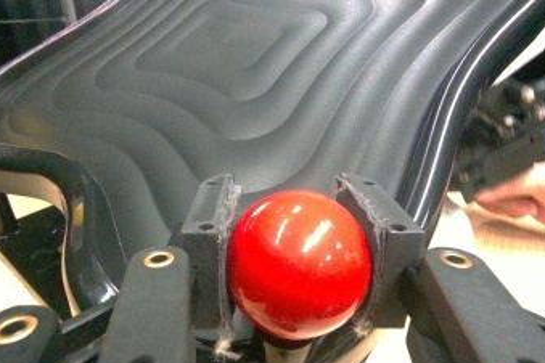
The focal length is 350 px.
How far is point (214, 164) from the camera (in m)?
0.176
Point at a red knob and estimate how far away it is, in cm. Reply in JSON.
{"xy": [299, 261], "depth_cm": 7.4}
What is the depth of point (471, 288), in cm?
6.2
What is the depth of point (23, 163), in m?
0.166
